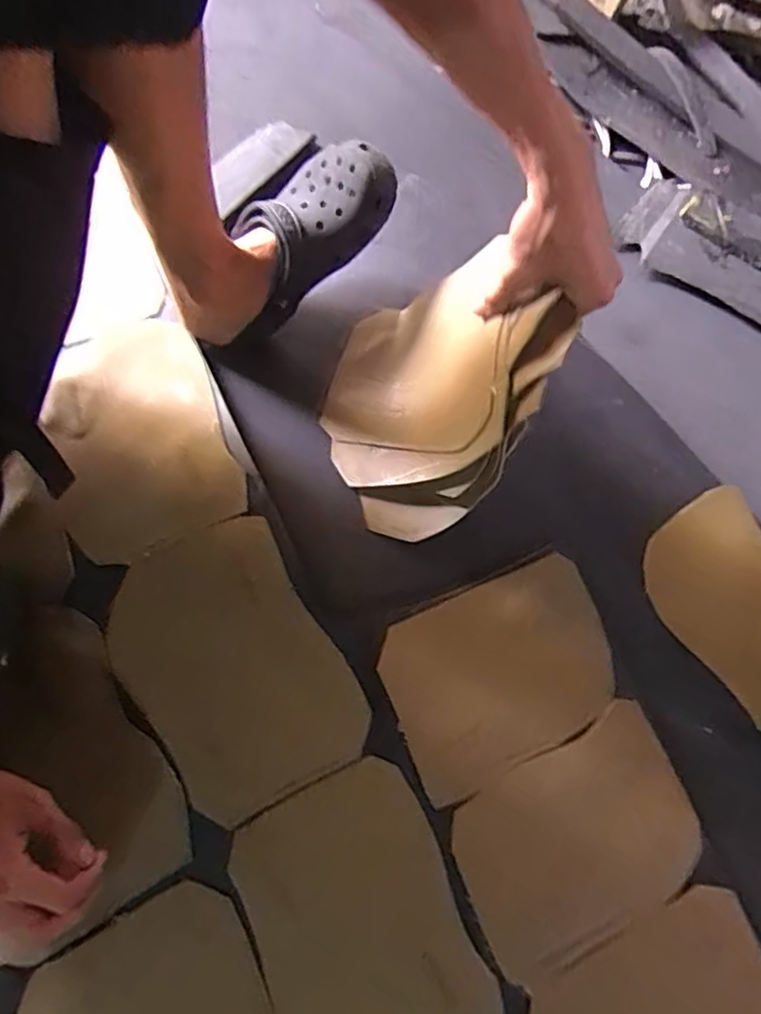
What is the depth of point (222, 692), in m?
0.555
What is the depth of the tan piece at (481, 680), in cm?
61.4
